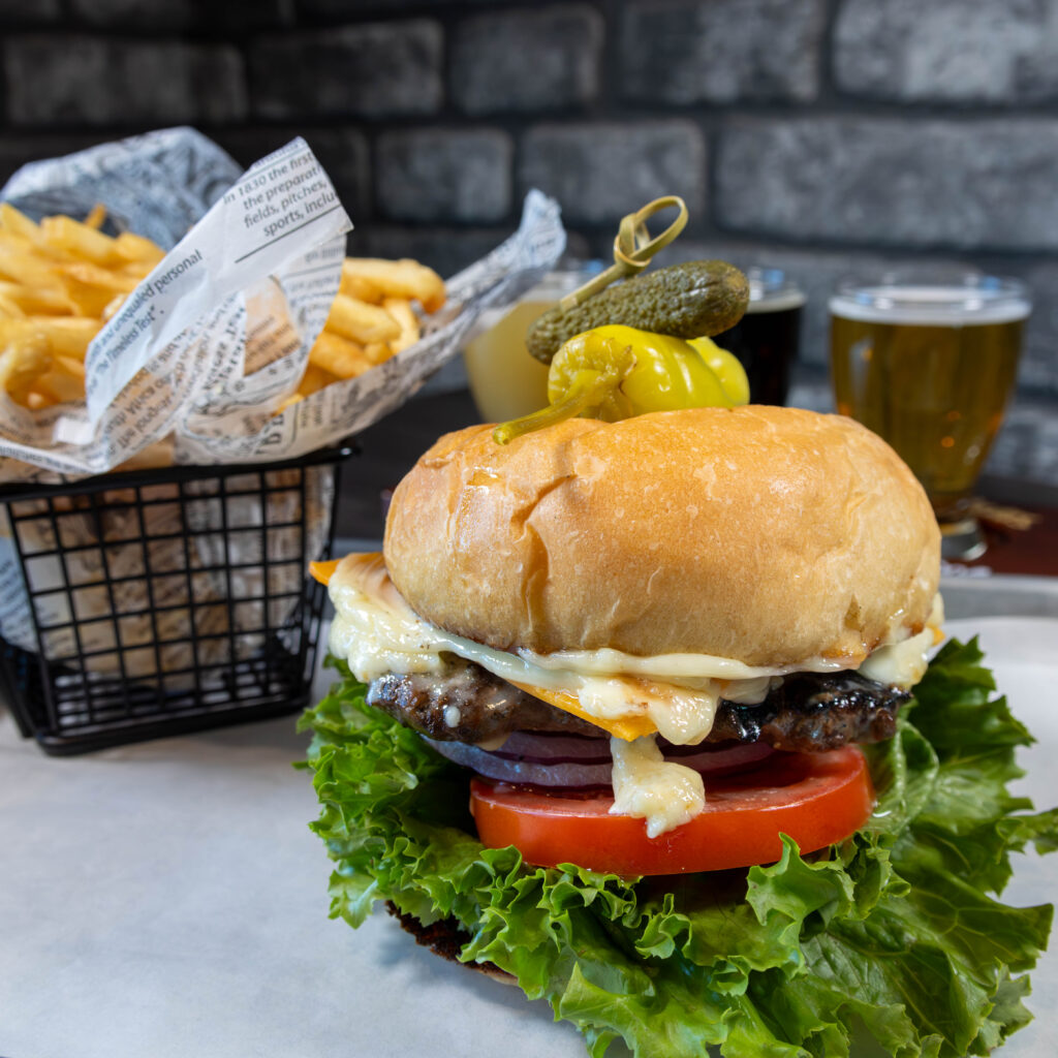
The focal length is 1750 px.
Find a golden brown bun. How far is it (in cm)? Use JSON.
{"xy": [668, 537], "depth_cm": 33.1}
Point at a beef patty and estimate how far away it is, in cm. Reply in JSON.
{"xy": [765, 721], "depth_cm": 34.5}
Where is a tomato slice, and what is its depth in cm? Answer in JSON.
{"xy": [698, 841], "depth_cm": 34.1}
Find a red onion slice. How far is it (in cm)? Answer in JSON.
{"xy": [582, 759], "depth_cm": 36.1}
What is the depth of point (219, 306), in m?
0.398
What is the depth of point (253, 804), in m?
0.442
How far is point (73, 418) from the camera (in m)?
0.424
